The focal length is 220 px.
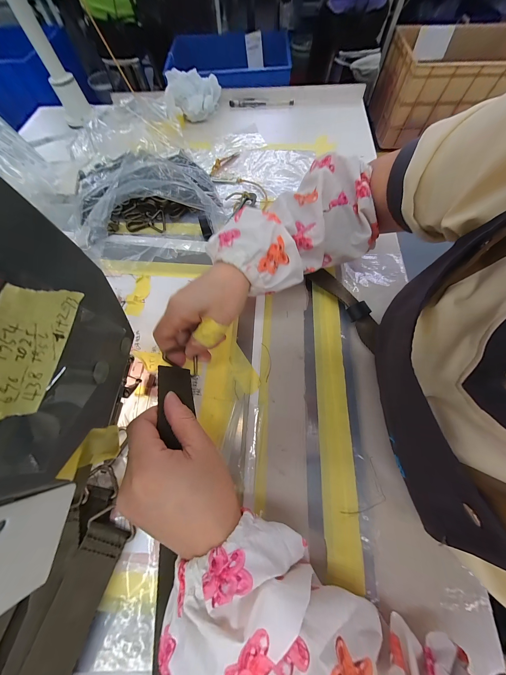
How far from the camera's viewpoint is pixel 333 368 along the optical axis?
0.866ft

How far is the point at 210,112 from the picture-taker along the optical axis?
0.48 metres

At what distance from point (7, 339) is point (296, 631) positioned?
0.20 m

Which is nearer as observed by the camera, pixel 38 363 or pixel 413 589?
pixel 38 363

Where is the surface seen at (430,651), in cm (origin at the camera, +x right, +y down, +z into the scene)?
(12.3, 21.8, 15.1)

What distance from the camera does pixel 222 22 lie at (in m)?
1.60

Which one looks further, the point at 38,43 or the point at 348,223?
the point at 38,43

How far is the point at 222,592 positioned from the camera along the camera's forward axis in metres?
0.12

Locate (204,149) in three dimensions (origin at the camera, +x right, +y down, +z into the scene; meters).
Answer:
(-0.100, -0.386, 0.447)

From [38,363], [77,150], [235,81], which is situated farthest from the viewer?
[235,81]

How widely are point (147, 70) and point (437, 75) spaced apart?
2076 mm

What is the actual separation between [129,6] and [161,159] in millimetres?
2035

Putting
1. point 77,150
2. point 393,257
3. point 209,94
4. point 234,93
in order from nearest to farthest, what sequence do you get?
1. point 393,257
2. point 77,150
3. point 209,94
4. point 234,93

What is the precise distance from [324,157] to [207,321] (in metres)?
0.23

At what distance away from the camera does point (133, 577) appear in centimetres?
19.5

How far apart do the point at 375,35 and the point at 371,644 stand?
2970 mm

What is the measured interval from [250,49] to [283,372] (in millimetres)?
2828

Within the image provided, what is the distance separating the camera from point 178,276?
32.0cm

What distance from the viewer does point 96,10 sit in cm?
127.7

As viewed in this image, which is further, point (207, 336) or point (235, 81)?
point (235, 81)

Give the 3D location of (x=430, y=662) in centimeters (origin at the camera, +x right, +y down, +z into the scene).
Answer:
(11.8, 21.6, 14.4)

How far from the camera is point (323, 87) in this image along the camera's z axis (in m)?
0.49

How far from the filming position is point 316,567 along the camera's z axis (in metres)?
0.20
